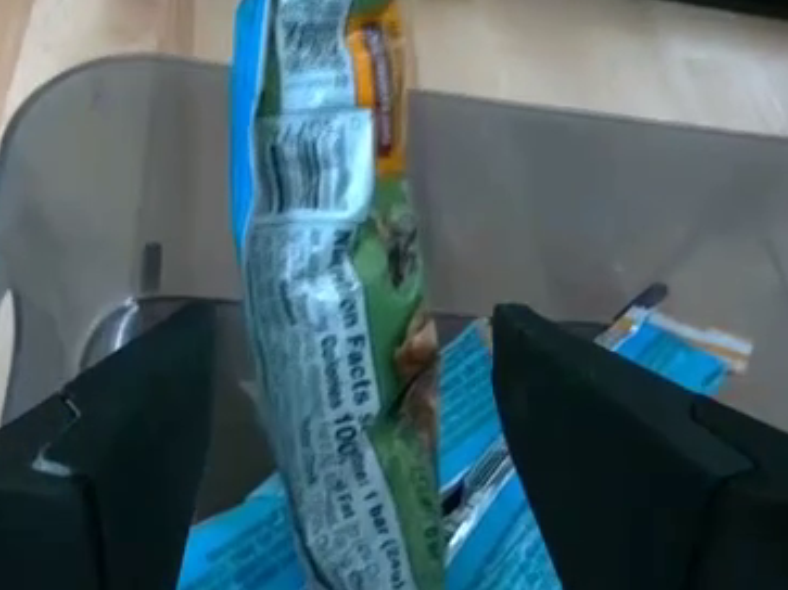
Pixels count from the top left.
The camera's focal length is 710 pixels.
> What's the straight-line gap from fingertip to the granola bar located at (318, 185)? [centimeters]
2.5 cm
